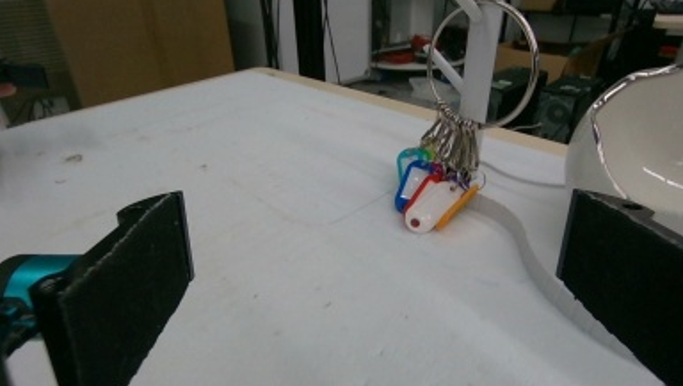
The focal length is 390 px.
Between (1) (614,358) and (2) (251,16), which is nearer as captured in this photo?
(1) (614,358)

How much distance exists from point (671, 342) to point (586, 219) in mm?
26

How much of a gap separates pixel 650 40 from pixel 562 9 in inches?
27.32

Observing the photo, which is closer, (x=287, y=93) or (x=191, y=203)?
(x=191, y=203)

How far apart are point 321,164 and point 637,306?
318 millimetres

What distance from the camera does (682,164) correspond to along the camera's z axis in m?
0.24

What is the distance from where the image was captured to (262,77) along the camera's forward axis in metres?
0.68

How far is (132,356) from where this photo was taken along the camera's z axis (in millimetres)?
66

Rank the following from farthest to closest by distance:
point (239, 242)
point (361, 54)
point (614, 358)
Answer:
point (361, 54), point (239, 242), point (614, 358)

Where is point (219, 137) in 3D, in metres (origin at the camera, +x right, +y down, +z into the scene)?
(-0.143, -0.065, 0.448)

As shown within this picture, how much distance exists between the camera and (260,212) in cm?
31.0

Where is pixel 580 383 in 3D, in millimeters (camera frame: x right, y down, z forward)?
(109, 87, 178)

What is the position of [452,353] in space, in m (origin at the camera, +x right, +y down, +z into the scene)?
(0.055, 0.080, 0.194)

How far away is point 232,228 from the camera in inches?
11.52

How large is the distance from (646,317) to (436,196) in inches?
8.45

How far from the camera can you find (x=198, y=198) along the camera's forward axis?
332 millimetres

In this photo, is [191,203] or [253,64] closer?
[191,203]

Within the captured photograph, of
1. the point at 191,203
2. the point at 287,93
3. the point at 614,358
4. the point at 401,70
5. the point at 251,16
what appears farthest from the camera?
the point at 401,70

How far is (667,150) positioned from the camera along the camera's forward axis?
0.793 feet

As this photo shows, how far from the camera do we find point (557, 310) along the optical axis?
0.704 ft

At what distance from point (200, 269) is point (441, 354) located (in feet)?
0.52

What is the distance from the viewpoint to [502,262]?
24.9cm

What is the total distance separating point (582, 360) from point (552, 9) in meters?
3.04
